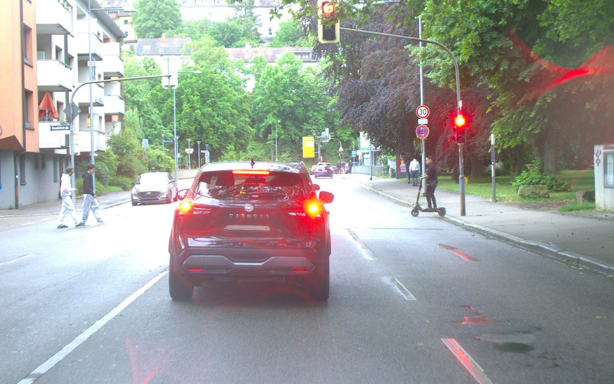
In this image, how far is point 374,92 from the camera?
69.3 meters

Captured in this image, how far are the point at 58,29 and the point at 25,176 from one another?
925 cm

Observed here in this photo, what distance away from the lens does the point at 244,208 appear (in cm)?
1212

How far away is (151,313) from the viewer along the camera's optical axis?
38.7 ft

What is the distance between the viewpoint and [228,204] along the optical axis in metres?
12.1

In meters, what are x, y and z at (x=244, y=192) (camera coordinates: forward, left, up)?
(12.10, 0.67, -0.01)

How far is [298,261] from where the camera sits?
12043 millimetres

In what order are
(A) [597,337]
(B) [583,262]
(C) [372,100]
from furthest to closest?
(C) [372,100] → (B) [583,262] → (A) [597,337]

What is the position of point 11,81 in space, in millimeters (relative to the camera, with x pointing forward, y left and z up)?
(45000, 11814, 4391)

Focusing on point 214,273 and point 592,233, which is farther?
point 592,233

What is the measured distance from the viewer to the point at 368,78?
70438 mm

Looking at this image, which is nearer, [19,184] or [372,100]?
[19,184]

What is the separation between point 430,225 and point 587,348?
20755 mm

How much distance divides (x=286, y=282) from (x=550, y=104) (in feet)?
110

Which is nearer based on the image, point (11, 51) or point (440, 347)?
point (440, 347)

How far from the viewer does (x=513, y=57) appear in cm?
4434

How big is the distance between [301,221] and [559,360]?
3.82 m

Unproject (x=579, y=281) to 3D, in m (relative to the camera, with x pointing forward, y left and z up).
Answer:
(15.90, -3.85, -1.25)

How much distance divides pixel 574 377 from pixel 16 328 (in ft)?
17.6

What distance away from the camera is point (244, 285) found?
41.0 ft

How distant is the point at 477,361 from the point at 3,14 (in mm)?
39152

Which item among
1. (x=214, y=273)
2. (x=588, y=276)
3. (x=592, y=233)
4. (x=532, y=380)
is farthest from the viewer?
(x=592, y=233)

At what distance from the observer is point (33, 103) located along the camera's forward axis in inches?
1842
